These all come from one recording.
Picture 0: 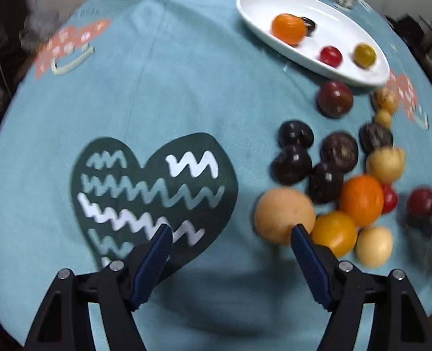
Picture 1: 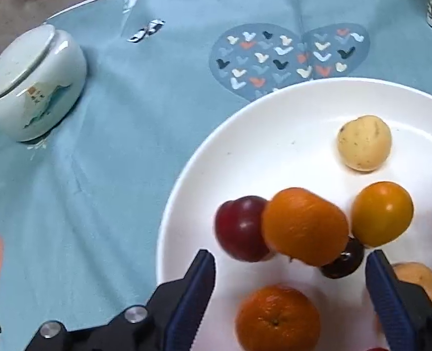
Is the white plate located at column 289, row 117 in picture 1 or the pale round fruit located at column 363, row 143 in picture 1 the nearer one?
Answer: pale round fruit
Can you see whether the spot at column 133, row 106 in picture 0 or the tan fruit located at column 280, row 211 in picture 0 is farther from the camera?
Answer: spot at column 133, row 106 in picture 0
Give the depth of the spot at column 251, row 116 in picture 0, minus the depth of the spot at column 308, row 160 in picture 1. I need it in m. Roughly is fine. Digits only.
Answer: -0.04
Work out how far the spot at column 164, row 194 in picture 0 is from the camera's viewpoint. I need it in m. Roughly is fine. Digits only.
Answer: 0.15
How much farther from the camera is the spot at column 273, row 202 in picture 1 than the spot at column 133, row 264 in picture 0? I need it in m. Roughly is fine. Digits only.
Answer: 0.07
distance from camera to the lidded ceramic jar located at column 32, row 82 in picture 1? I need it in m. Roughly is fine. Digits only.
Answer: 0.27
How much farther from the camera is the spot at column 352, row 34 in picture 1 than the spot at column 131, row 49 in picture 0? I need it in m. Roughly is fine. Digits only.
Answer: 0.08
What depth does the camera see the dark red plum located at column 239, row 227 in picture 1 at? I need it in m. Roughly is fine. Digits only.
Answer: 0.17
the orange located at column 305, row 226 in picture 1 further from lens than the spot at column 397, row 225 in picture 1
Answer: No
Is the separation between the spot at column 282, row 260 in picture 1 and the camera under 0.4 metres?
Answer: Yes
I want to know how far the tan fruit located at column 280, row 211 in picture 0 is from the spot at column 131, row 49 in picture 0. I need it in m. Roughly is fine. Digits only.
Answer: 0.24
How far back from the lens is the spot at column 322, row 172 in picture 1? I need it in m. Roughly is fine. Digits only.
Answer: 0.21
